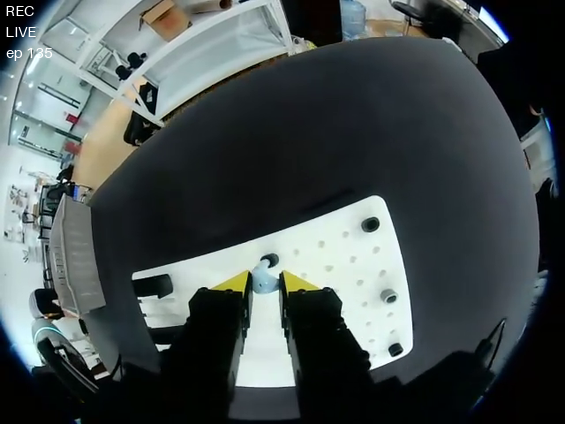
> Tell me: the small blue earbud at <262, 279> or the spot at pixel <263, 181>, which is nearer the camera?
small blue earbud at <262, 279>
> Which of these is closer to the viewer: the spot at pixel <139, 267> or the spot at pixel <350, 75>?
spot at pixel <350, 75>
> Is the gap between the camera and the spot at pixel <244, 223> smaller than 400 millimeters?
Yes.
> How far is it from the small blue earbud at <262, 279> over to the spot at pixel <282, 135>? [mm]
125
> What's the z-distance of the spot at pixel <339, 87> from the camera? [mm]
156
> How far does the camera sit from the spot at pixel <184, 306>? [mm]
159
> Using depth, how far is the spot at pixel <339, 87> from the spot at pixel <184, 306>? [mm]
279
